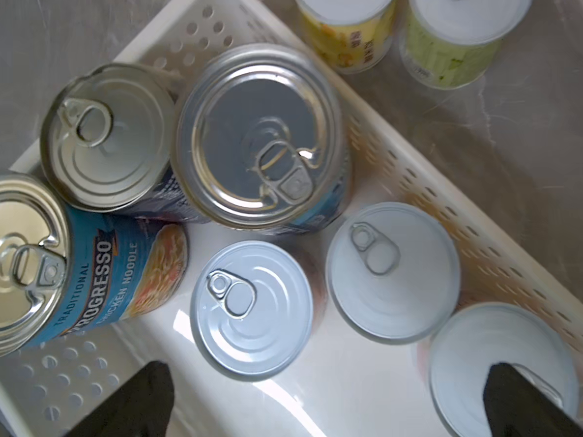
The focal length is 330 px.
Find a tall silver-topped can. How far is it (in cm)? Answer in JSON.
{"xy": [261, 165], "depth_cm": 15.5}
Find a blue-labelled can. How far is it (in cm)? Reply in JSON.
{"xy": [28, 270], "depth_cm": 16.2}
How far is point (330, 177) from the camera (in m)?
0.149
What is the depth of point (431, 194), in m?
0.180
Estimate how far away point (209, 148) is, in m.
0.158
